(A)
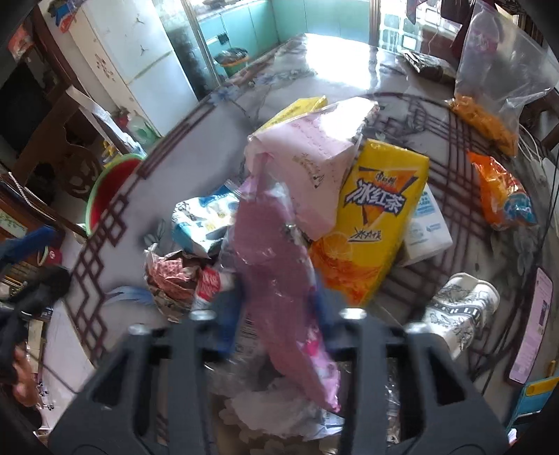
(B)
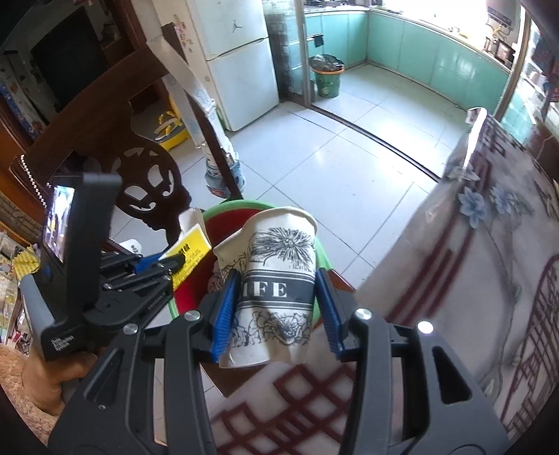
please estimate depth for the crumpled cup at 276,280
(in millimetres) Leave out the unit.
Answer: 99
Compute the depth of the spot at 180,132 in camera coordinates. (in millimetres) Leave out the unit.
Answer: 1437
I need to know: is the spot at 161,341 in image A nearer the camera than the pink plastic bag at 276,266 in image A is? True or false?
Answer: true
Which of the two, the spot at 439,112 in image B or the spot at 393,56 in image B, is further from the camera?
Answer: spot at 393,56 in image B
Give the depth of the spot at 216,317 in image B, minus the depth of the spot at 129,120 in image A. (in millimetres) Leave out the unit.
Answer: -1244
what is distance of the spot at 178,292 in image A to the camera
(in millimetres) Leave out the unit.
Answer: 146
